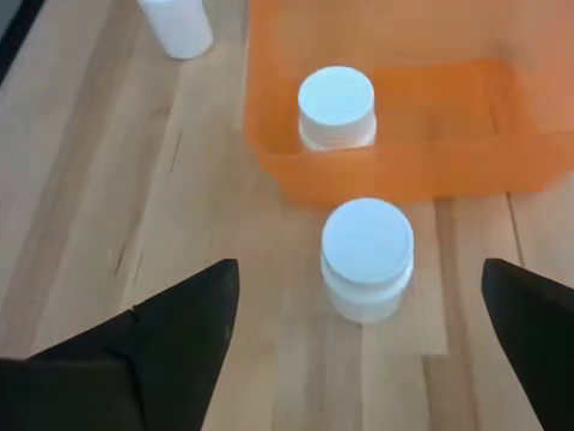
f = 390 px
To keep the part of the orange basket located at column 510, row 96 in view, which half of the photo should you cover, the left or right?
left

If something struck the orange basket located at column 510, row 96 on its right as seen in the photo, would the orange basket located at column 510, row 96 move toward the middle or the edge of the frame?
the middle

